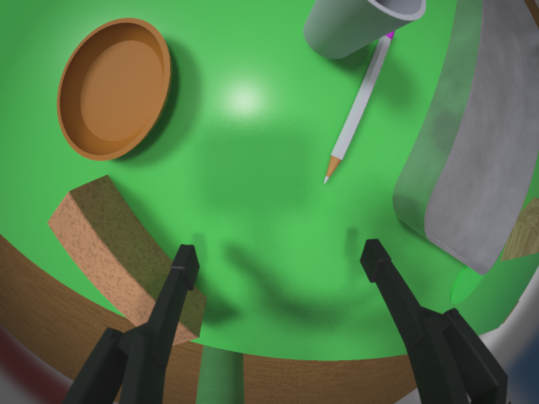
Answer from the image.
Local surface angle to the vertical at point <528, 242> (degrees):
0
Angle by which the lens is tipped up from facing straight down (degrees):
20
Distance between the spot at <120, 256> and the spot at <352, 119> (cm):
16
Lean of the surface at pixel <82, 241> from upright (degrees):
90
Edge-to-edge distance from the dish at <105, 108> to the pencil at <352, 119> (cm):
10
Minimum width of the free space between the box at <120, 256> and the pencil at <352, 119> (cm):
12
